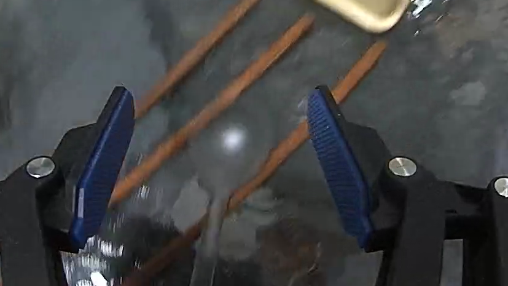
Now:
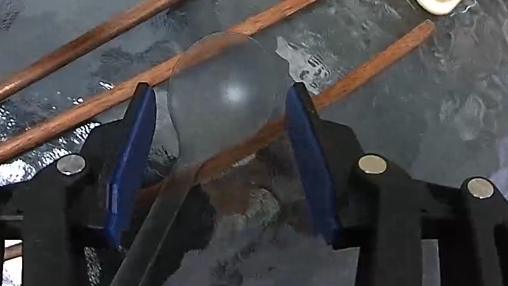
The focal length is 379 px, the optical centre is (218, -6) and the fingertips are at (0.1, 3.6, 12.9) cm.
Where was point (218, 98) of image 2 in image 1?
[226, 146]
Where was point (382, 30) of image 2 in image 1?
[344, 57]
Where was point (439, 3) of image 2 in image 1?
[382, 22]
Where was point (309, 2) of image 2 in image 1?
[279, 54]
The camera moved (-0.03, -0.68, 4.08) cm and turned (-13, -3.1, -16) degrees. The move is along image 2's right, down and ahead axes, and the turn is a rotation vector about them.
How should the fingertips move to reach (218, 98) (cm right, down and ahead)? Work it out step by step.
Same point in image 1: (226, 146)
Lens distortion: too large to triangulate
Depth by eye ~ 13.4 cm
Right of the camera = (x - centre x) * depth / focal length = (218 - 218) * 13.4 / 379 = 0.0 cm
Down from the camera = (y - centre y) * depth / focal length = (98 - (-6)) * 13.4 / 379 = 3.7 cm
Offset = (right, down, depth) - fingertips = (0.0, 3.7, 13.4) - (0.1, 3.6, 12.9) = (-0.1, 0.1, 0.5) cm
If I closed now, would that point be between the fingertips? yes
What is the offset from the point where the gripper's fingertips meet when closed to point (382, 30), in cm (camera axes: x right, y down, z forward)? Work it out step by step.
Same point in image 1: (344, 57)
Lens distortion: too large to triangulate
Depth by eye ~ 15.8 cm
Right of the camera ~ 7.3 cm
Down from the camera ~ 1.6 cm
Offset = (right, down, depth) - fingertips = (7.3, 1.6, 15.8) - (0.1, 3.6, 12.9) = (7.2, -2.0, 2.9) cm
If I closed now, would that point be between the fingertips? no
